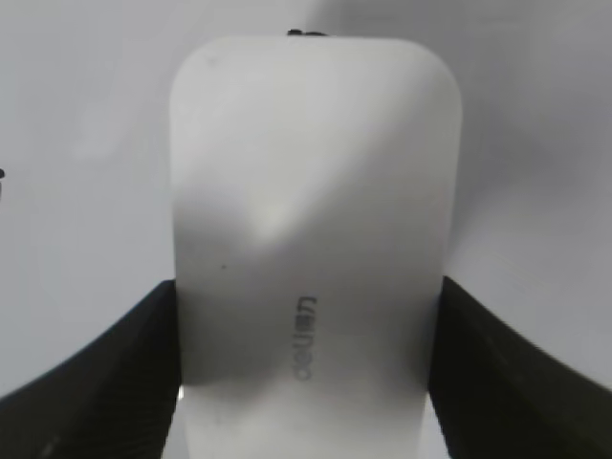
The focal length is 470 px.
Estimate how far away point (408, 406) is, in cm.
11.0
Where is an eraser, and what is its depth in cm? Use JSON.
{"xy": [312, 211], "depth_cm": 10.0}
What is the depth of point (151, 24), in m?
0.20
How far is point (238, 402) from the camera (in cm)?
10.8
